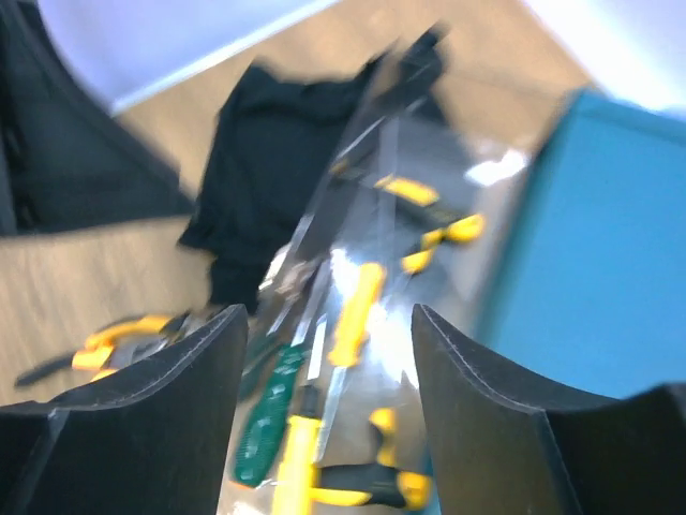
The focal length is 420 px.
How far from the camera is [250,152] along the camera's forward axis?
1.322ft

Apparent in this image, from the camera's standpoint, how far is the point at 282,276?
25.0 centimetres

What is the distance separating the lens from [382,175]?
0.304 meters

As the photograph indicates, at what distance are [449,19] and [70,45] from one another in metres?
0.397

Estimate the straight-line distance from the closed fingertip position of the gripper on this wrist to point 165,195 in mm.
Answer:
107

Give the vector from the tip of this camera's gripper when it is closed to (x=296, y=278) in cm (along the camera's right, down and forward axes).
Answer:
(-2.4, -0.8, 10.6)

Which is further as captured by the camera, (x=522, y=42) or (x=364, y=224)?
(x=522, y=42)

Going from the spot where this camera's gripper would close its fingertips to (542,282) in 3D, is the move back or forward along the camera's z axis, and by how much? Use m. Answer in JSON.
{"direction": "forward", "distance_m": 0.058}

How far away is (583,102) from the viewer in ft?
0.760

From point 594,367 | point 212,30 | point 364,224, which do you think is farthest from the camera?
point 212,30

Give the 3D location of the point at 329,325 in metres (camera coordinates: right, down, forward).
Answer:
(-0.011, 0.043, 0.274)

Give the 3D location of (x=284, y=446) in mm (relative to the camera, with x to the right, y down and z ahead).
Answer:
(-36, 111, 248)

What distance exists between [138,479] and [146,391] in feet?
0.048

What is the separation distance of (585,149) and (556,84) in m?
0.244

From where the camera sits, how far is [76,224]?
18.3 cm

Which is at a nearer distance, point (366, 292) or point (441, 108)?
point (366, 292)

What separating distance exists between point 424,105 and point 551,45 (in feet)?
0.608

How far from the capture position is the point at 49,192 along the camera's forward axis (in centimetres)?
17.4

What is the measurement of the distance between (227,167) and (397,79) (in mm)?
173

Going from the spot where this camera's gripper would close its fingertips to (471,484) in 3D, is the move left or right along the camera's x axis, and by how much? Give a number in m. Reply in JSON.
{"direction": "right", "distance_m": 0.030}

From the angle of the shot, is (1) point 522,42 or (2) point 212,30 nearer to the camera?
(1) point 522,42

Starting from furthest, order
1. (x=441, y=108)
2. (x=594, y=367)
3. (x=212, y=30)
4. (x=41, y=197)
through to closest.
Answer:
(x=212, y=30), (x=441, y=108), (x=594, y=367), (x=41, y=197)

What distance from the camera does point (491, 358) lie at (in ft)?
0.310

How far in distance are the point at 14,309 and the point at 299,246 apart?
0.329m

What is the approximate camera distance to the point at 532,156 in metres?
0.307

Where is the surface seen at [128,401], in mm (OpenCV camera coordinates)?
(-37, 24, 70)

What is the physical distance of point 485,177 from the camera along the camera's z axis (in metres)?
0.302
